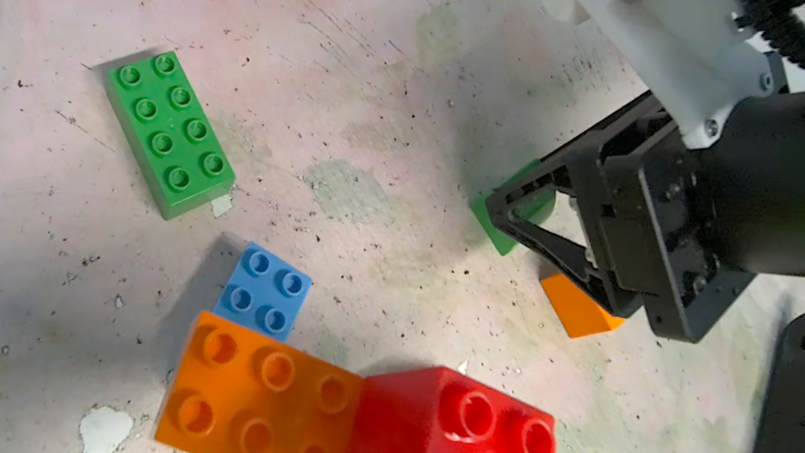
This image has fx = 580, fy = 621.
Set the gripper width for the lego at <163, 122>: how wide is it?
3 centimetres.
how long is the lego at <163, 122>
6 centimetres.
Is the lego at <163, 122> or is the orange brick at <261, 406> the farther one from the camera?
The lego.
